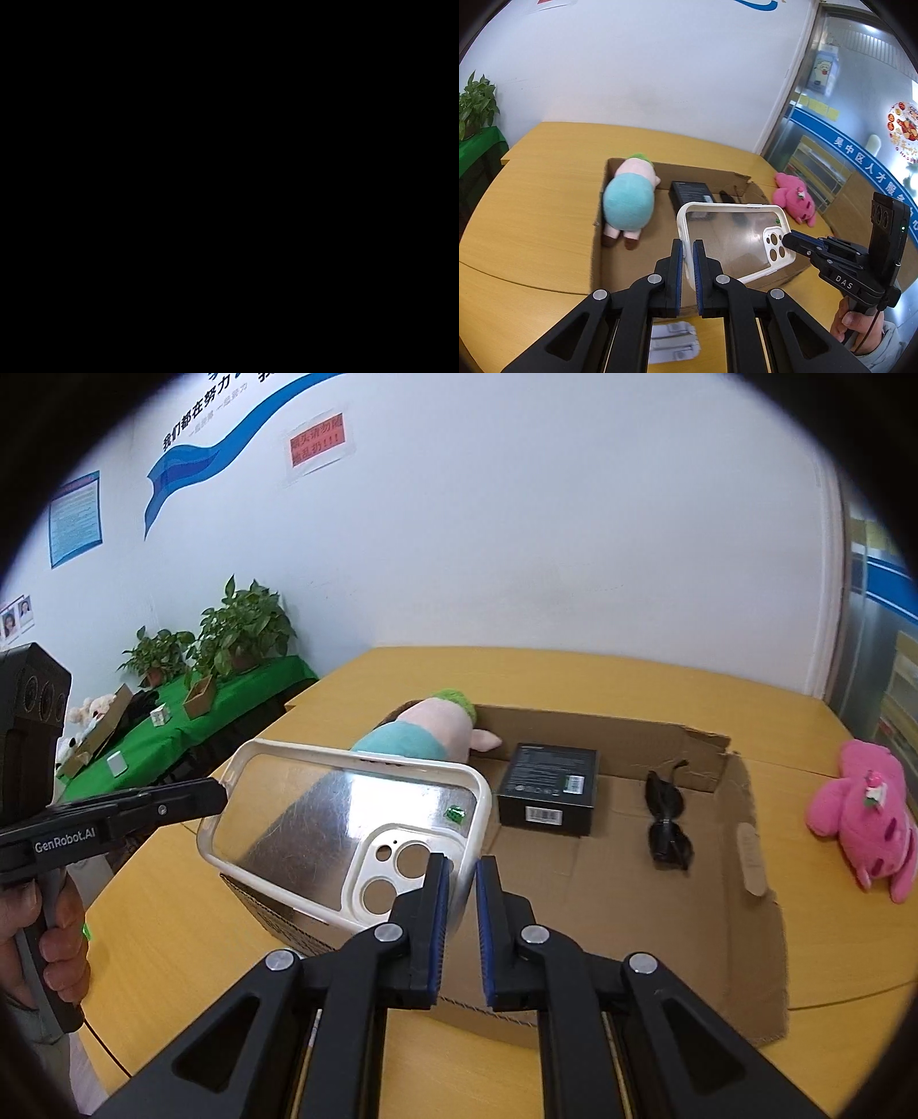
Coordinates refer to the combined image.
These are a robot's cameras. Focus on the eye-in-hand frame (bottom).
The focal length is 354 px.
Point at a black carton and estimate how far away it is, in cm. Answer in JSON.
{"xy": [547, 795], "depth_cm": 34.9}
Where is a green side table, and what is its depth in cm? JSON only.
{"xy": [190, 719], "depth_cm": 84.4}
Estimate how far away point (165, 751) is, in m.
0.742
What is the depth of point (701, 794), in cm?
37.6
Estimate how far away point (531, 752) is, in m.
0.411
